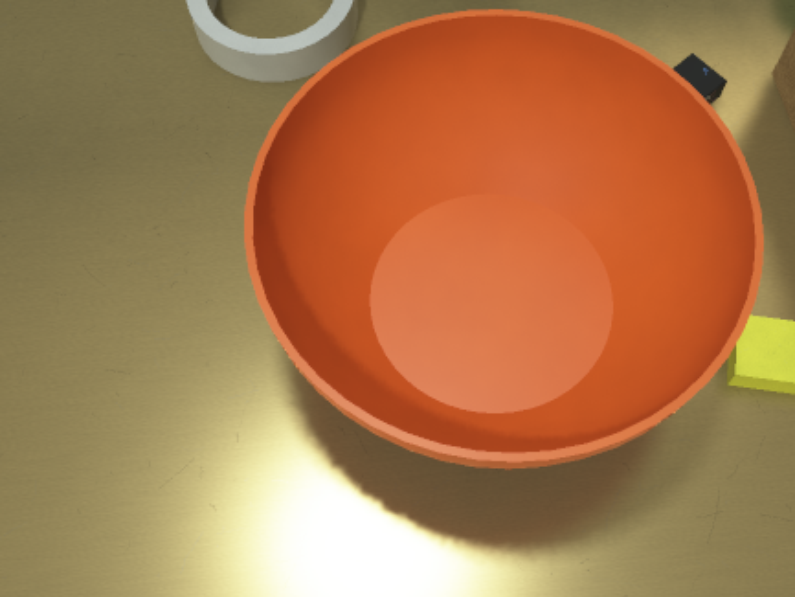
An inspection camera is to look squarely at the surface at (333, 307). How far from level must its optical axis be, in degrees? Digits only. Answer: 40
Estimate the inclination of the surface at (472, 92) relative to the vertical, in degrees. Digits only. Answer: 29
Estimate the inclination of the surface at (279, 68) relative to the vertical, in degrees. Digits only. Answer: 0
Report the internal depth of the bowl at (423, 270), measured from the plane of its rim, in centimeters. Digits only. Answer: 9
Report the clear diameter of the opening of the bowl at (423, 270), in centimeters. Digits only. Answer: 22
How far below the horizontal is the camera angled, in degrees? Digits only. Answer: 64
